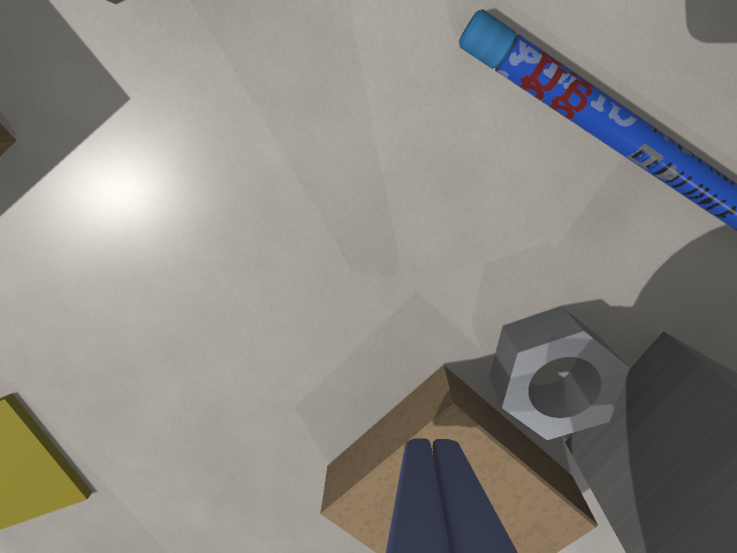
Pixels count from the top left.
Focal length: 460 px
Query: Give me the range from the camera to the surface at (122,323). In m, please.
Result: 0.146 m from the camera.
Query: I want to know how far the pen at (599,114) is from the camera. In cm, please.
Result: The depth is 11.2 cm.
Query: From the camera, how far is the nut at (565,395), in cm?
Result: 14.2 cm from the camera.
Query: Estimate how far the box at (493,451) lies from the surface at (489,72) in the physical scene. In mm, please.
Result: Roughly 105 mm in a straight line.
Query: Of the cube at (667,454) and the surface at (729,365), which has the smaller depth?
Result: That's the cube at (667,454).
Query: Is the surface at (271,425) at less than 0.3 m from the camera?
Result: Yes
